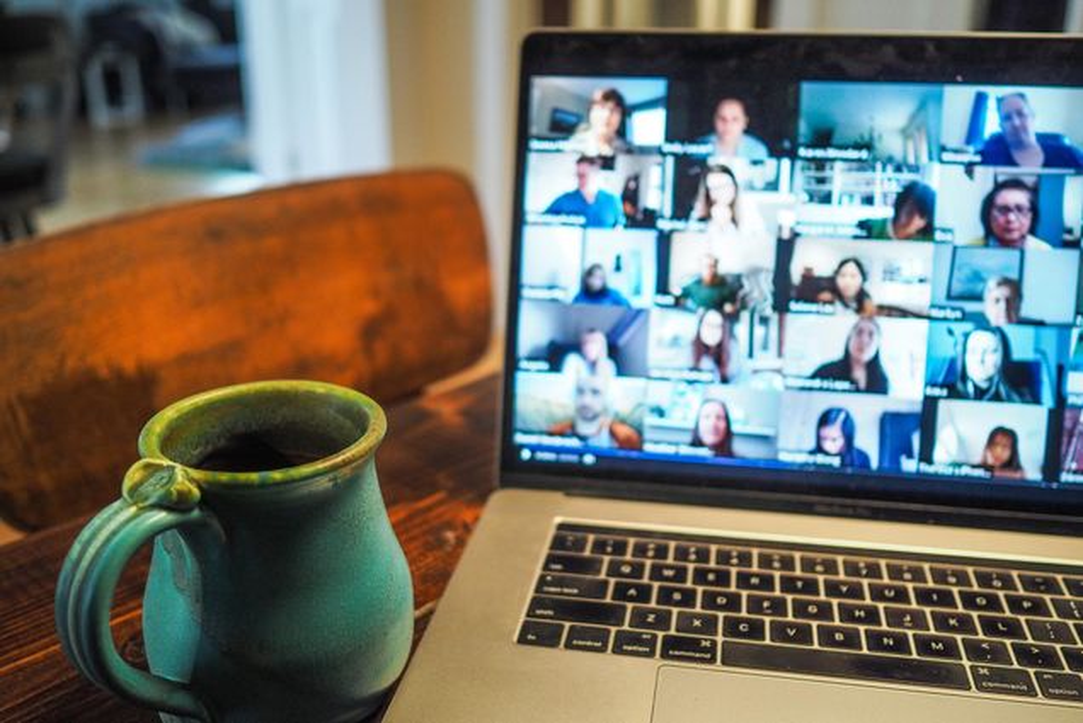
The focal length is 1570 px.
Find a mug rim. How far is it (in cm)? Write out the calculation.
Location: (266, 475)
Edges: (138, 441), (385, 427)
Span in the image = √((385 − 138)² + (441 − 427)²) = 247 px
Physical span ≈ 8.4 cm
Depth = focal length × physical span / span in the image = 1570 × 8.4 / 247 = 53.4 cm
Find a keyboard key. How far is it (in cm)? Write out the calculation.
Location: (845, 664)
Edges: (722, 652), (966, 677)
Span in the image = √((966 − 722)² + (677 − 652)²) = 245 px
Physical span ≈ 9.1 cm
Depth = focal length × physical span / span in the image = 1570 × 9.1 / 245 = 58.3 cm
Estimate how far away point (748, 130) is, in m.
0.678
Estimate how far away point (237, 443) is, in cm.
57.3
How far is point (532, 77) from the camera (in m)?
0.688
